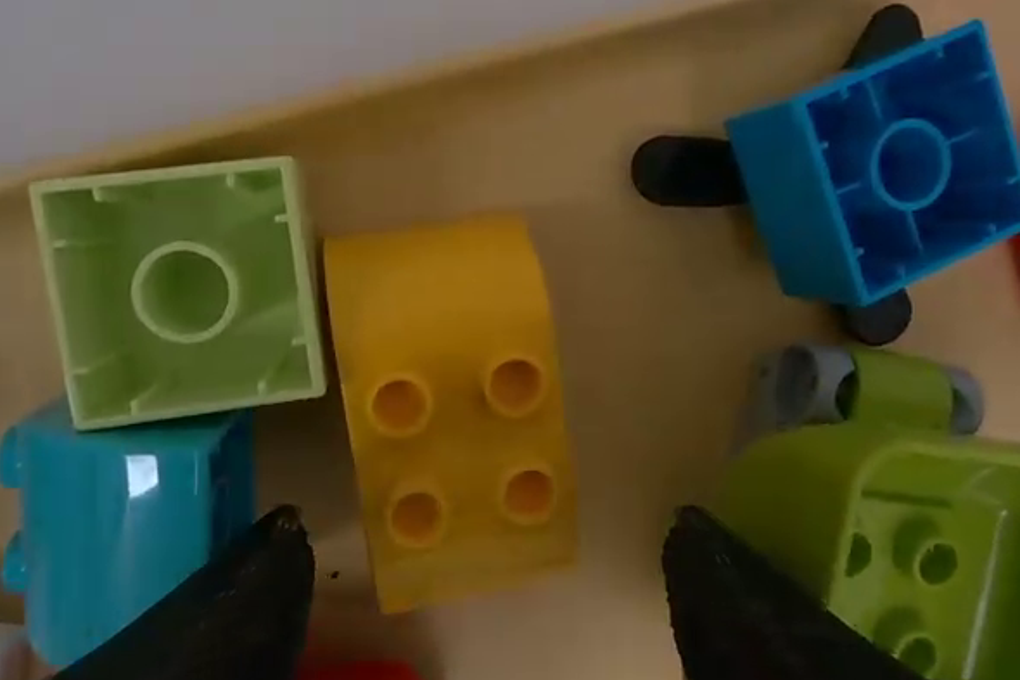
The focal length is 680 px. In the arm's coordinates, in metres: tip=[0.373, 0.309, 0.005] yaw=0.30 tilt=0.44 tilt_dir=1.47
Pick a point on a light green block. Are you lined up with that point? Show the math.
Light green block: at (182, 296)
Spot straight below the gripper: (478, 531)
Offset right in the image ≈ -0.040 m
Offset up in the image ≈ 0.035 m
Image right, in the arm's axes = (cos(yaw), sin(yaw)) = (cos(0.30), sin(0.30)) = (0.955, 0.296)
Image up, in the arm's axes = (-sin(yaw), cos(yaw)) = (-0.296, 0.955)
Move = offset right × image right + offset up × image up = -0.040 × (0.955, 0.296) + 0.035 × (-0.296, 0.955) = (-0.049, 0.022) m
New position = tip + move = (0.373, 0.309) + (-0.049, 0.022) = (0.324, 0.331) m
Length of the move = √((-0.049)² + 0.022²) = 0.054 m
Lined up (within 0.02 m)? 0.054 ≥ 0.02, so no
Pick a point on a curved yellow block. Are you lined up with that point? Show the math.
Curved yellow block: at (464, 436)
Spot straight below the gripper: (478, 531)
Offset right in the image ≈ -0.002 m
Offset up in the image ≈ 0.014 m
Image right, in the arm's axes = (cos(yaw), sin(yaw)) = (cos(0.30), sin(0.30)) = (0.955, 0.296)
Image up, in the arm's axes = (-sin(yaw), cos(yaw)) = (-0.296, 0.955)
Move = offset right × image right + offset up × image up = -0.002 × (0.955, 0.296) + 0.014 × (-0.296, 0.955) = (-0.006, 0.013) m
New position = tip + move = (0.373, 0.309) + (-0.006, 0.013) = (0.367, 0.322) m
Length of the move = √((-0.006)² + 0.013²) = 0.014 m
Lined up (within 0.02 m)? 0.014 < 0.02, so yes
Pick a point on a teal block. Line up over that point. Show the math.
Teal block: at (130, 521)
Spot straight below the gripper: (478, 531)
Offset right in the image ≈ -0.046 m
Offset up in the image ≈ 0.007 m
Image right, in the arm's axes = (cos(yaw), sin(yaw)) = (cos(0.30), sin(0.30)) = (0.955, 0.296)
Image up, in the arm's axes = (-sin(yaw), cos(yaw)) = (-0.296, 0.955)
Move = offset right × image right + offset up × image up = -0.046 × (0.955, 0.296) + 0.007 × (-0.296, 0.955) = (-0.046, -0.007) m
New position = tip + move = (0.373, 0.309) + (-0.046, -0.007) = (0.327, 0.302) m
Length of the move = √((-0.046)² + (-0.007)²) = 0.047 m
Lined up already (within 0.02 m)? 0.047 ≥ 0.02, so no
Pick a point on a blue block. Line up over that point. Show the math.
Blue block: at (908, 165)
Spot straight below the gripper: (478, 531)
Offset right in the image ≈ 0.067 m
Offset up in the image ≈ 0.054 m
Image right, in the arm's axes = (cos(yaw), sin(yaw)) = (cos(0.30), sin(0.30)) = (0.955, 0.296)
Image up, in the arm's axes = (-sin(yaw), cos(yaw)) = (-0.296, 0.955)
Move = offset right × image right + offset up × image up = 0.067 × (0.955, 0.296) + 0.054 × (-0.296, 0.955) = (0.048, 0.071) m
New position = tip + move = (0.373, 0.309) + (0.048, 0.071) = (0.421, 0.380) m
Length of the move = √(0.048² + 0.071²) = 0.086 m
Lined up already (within 0.02 m)? 0.086 ≥ 0.02, so no
